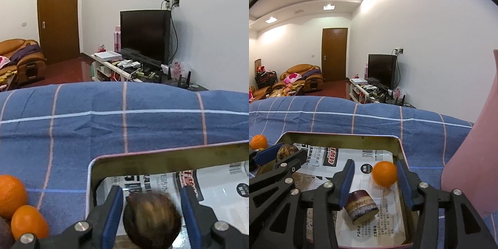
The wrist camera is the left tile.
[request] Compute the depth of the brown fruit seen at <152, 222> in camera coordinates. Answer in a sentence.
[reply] The brown fruit seen at <152, 222> sits about 0.09 m away.
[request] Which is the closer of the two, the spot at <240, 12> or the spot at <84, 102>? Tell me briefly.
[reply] The spot at <84, 102>, it seems.
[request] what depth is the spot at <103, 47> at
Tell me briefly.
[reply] About 2.27 m from the camera.
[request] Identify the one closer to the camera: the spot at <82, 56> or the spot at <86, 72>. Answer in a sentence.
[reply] The spot at <86, 72> sits closer.
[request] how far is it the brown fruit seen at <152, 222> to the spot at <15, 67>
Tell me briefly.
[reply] About 3.19 m, straight-line.
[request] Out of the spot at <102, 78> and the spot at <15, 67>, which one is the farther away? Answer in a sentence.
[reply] The spot at <15, 67> is more distant.
